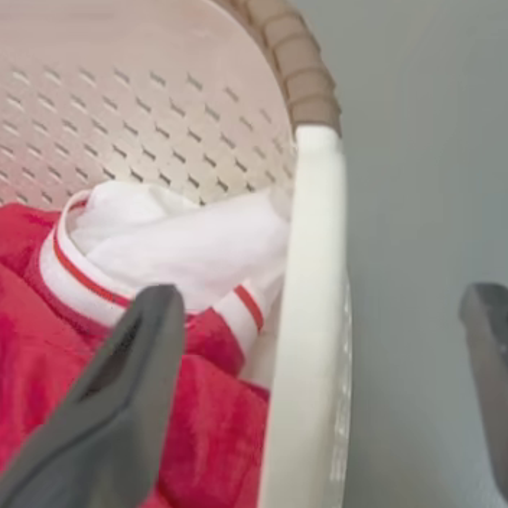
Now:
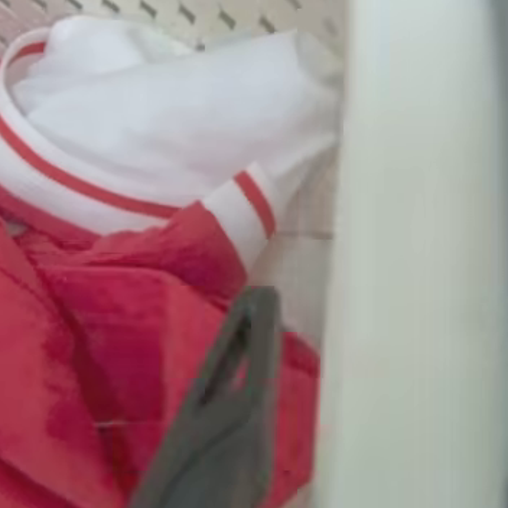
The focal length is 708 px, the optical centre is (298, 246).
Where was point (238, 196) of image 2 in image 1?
[238, 303]
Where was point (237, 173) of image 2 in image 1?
[236, 287]
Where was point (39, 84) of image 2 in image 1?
[92, 232]
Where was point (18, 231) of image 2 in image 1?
[76, 335]
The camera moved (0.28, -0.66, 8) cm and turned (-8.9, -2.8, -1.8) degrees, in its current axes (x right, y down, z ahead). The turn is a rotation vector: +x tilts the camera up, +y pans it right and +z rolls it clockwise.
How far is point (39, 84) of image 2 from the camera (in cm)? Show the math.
In image 1: (92, 232)
Lens distortion: small
Without the rotation = (92, 232) rotated by (8.9, 2.8, 1.8) degrees = (128, 116)
Shift in x = 128 − 39 = 89 px
Pixels from centre = 128 − 298 = -170 px
Depth = (focal length × move right − pixels from centre × move ahead) ÷ shift = (708 × 0.28 − (-170) × 8) ÷ 89 = (198.24 − (-1360)) ÷ 89 = 1558.24 ÷ 89 = 17.5 cm
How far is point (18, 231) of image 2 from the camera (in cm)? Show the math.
In image 1: (76, 335)
Lens distortion: small
Without the rotation = (76, 335) rotated by (8.9, 2.8, 1.8) degrees = (114, 218)
Shift in x = 114 − 18 = 96 px
Pixels from centre = 114 − 298 = -184 px
Depth = (focal length × move right − pixels from centre × move ahead) ÷ shift = (708 × 0.28 − (-184) × 8) ÷ 96 = (198.24 − (-1472)) ÷ 96 = 1670.24 ÷ 96 = 17.4 cm
